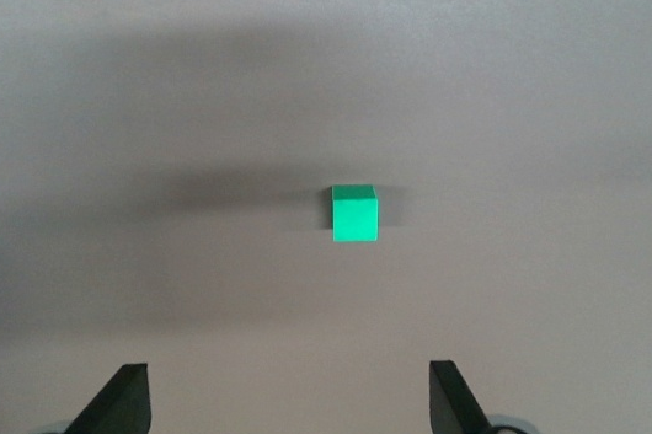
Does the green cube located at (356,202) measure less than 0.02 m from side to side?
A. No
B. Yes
A.
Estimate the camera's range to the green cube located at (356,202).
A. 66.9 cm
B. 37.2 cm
B.
